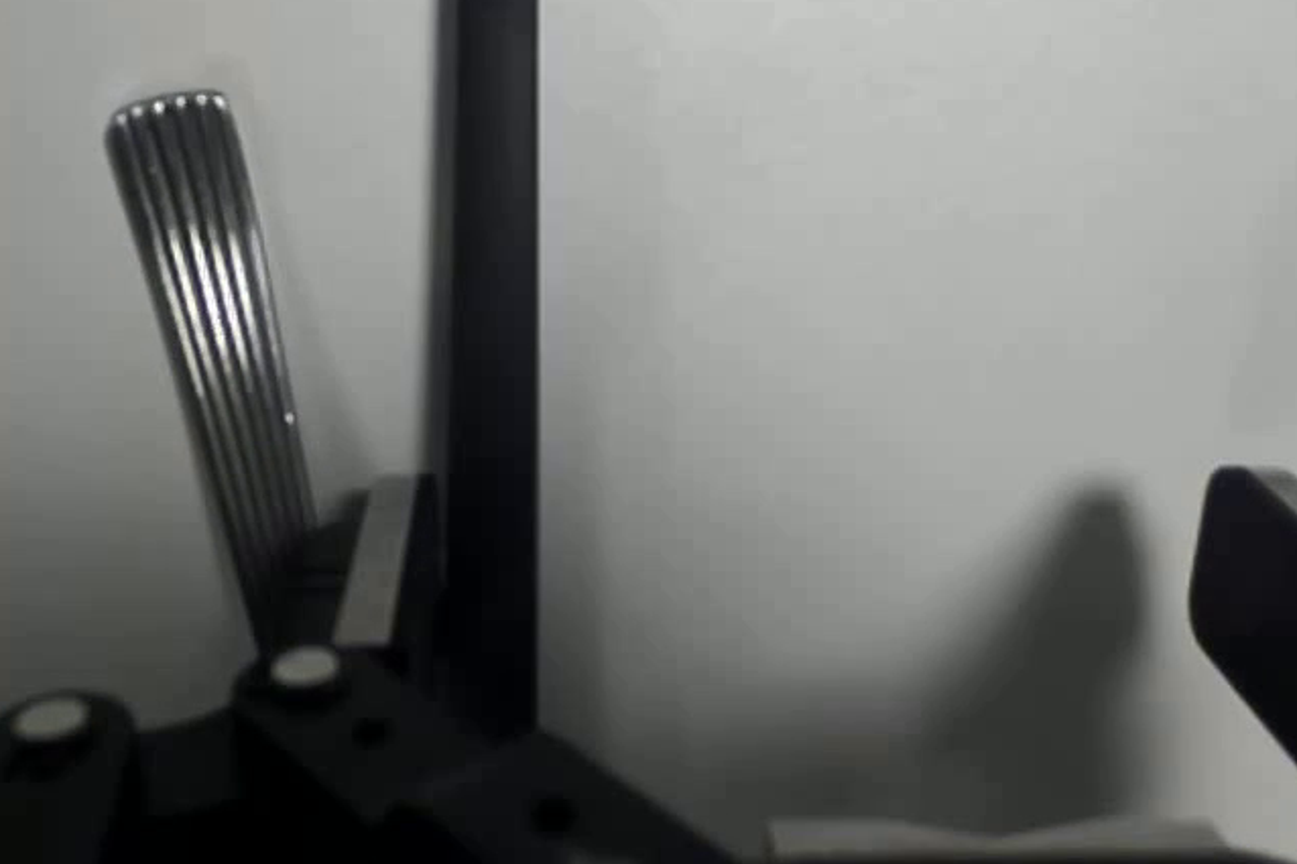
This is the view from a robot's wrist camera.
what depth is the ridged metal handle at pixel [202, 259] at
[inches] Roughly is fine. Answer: The camera is 7 inches from the ridged metal handle at pixel [202, 259].
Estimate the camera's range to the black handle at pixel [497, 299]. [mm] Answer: I'd say 166 millimetres.
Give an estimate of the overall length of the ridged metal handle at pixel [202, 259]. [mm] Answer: It's 55 millimetres long.
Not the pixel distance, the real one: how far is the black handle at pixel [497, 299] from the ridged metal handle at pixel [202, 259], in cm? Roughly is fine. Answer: The distance is about 3 centimetres.
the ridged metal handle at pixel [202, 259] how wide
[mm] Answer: The ridged metal handle at pixel [202, 259]: about 13 millimetres.
